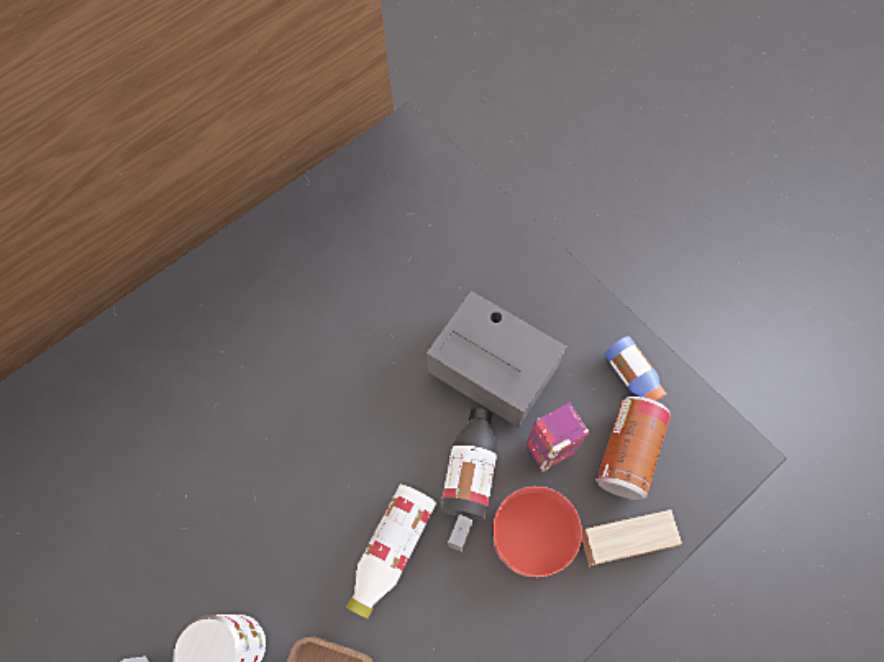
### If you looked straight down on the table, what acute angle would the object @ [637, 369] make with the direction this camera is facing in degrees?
28

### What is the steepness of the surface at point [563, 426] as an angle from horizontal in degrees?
0

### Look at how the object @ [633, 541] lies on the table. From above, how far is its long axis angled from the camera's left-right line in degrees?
12

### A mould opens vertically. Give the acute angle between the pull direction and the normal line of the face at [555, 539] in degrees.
0

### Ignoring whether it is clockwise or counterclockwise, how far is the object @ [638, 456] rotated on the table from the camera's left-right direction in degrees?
68

